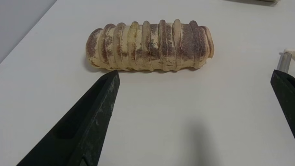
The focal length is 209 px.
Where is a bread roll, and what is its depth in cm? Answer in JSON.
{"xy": [149, 46], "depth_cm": 26.4}
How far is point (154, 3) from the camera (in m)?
0.41
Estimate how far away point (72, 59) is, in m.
0.32
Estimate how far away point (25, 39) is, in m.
0.36
